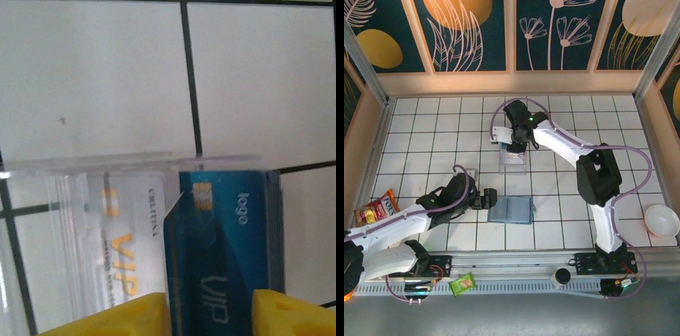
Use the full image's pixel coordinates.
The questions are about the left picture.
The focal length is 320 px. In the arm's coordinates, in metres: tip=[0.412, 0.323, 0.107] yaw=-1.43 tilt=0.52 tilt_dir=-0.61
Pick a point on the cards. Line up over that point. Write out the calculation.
Cards: pixel (219, 235)
Where the gripper would land: (179, 273)
Error right in the picture ≈ 0.015 m
Error up in the picture ≈ 0.014 m
Picture right, in the arm's axes = (cos(yaw), sin(yaw)) = (cos(-1.43), sin(-1.43)) = (0.140, -0.990)
Picture up, in the arm's axes = (-sin(yaw), cos(yaw)) = (0.990, 0.140)
Move = error right · picture right + error up · picture up = 0.015 · (0.140, -0.990) + 0.014 · (0.990, 0.140) = (0.016, -0.013) m
Target = tip + move = (0.412, 0.323) + (0.016, -0.013) = (0.428, 0.310) m
Length of the move = √(0.016² + (-0.013)²) = 0.021 m
Lined up before the move (within 0.02 m)? 0.021 ≥ 0.02, so no
